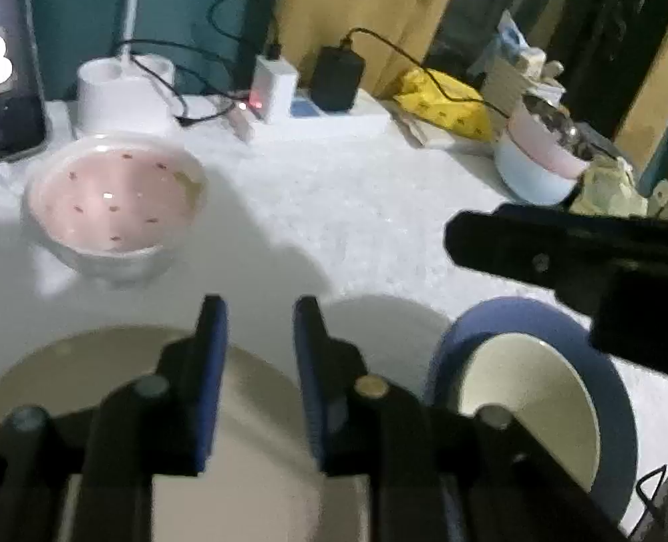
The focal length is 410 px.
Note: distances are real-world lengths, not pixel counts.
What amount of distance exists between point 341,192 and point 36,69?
1.001 ft

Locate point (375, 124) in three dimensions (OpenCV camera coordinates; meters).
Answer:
(0.053, -0.171, 0.466)

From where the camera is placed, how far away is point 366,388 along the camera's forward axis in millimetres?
83

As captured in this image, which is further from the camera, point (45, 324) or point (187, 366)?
point (45, 324)

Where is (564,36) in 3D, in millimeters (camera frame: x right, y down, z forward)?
(746, -654, 955)

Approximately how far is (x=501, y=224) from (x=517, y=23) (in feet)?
4.58

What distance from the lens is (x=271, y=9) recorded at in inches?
15.44

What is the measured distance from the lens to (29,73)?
24.3cm

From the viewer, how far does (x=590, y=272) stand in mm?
93

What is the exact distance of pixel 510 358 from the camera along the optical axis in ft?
0.77

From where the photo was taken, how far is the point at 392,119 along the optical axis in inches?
20.39

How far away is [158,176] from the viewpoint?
28.0 cm

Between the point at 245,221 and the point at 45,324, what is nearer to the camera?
the point at 45,324

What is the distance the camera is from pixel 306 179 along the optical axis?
38.3 cm

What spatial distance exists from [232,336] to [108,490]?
8.31 inches

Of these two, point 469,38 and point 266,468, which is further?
point 469,38

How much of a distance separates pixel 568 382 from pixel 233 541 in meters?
0.22
